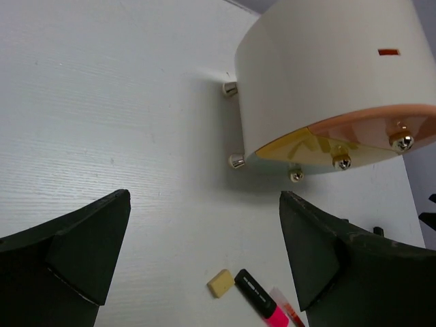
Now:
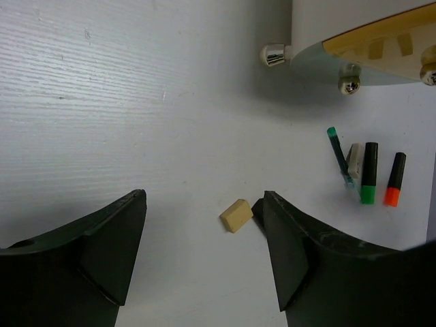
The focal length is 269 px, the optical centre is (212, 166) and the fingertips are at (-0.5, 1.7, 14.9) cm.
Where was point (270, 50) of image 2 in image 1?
[234, 158]
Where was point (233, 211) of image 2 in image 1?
[217, 278]
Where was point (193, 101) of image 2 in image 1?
[181, 196]
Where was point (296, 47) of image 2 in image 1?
[246, 154]
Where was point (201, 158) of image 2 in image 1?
[189, 237]
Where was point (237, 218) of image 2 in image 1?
[221, 284]
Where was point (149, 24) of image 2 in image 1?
[150, 150]
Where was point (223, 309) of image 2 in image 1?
out of view
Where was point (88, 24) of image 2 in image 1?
[113, 155]
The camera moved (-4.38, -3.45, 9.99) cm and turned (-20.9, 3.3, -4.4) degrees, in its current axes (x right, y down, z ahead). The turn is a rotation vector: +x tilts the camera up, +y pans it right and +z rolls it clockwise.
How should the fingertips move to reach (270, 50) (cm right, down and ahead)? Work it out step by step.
Match in image 1: (234, 158)
Lens distortion: small
With the camera's turn undone = (234, 158) rotated by (20.9, -3.3, 4.4) degrees = (224, 56)
Disparity in x = 224 - 270 = -46 px
Pixels from centre = 224 - 212 = 12 px
Depth = (focal length * move right - pixels from centre * move ahead) / disparity = (269 * (-4.38) - 12 * 9.99) / (-46) = (-1178.22 - 119.88) / (-46) = -1298.1 / (-46) = 28.2 cm
Right of the camera = (x - centre x) * depth / focal length = (270 - 212) * 28.2 / 269 = 6.1 cm
Down from the camera = (y - centre y) * depth / focal length = (50 - 166) * 28.2 / 269 = -12.2 cm
From the fingertips = (right, down, depth) - fingertips = (6.1, -12.2, 28.2) - (-0.5, 1.7, 14.9) = (6.6, -13.9, 13.3) cm
Between the fingers? no
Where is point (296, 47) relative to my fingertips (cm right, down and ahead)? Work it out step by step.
Match in image 1: (246, 154)
Lens distortion: small
With the camera's turn undone = (246, 154) rotated by (20.9, -3.3, 4.4) degrees = (237, 52)
Disparity in x = 237 - 296 = -59 px
Pixels from centre = 237 - 212 = 25 px
Depth = (focal length * move right - pixels from centre * move ahead) / disparity = (269 * (-4.38) - 25 * 9.99) / (-59) = (-1178.22 - 249.75) / (-59) = -1427.97 / (-59) = 24.2 cm
Right of the camera = (x - centre x) * depth / focal length = (296 - 212) * 24.2 / 269 = 7.6 cm
Down from the camera = (y - centre y) * depth / focal length = (47 - 166) * 24.2 / 269 = -10.7 cm
From the fingertips = (right, down, depth) - fingertips = (7.6, -10.7, 24.2) - (-0.5, 1.7, 14.9) = (8.1, -12.4, 9.3) cm
Between the fingers? no
